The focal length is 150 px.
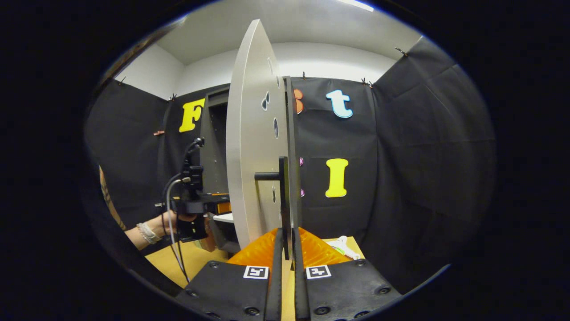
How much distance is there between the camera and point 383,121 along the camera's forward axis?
31.20 inches

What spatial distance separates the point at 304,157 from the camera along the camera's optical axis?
82.1 centimetres

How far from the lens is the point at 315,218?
31.94 inches

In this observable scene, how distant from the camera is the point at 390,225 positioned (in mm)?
732

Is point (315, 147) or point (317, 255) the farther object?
point (315, 147)

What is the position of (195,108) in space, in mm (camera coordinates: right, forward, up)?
(-638, 792, 446)

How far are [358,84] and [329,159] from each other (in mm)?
703

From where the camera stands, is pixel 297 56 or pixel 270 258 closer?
pixel 270 258

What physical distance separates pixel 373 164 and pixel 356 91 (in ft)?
1.956

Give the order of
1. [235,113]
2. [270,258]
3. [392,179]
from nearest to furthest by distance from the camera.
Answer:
[270,258]
[235,113]
[392,179]

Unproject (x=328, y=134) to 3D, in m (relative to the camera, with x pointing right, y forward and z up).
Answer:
(0.260, 0.818, 0.204)

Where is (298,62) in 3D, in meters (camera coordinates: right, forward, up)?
(0.103, 0.878, 0.939)

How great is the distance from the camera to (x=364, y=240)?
784 millimetres

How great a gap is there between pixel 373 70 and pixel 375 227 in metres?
1.466

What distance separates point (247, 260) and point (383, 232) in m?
1.136

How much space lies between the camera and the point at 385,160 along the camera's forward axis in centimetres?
78.4

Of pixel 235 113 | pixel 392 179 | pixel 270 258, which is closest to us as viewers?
pixel 270 258

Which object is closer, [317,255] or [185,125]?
[317,255]

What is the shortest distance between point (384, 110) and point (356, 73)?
1.422 ft

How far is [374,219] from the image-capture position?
782 millimetres

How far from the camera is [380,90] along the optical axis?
780 millimetres

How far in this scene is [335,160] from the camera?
0.812 meters

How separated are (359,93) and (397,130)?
39.9cm
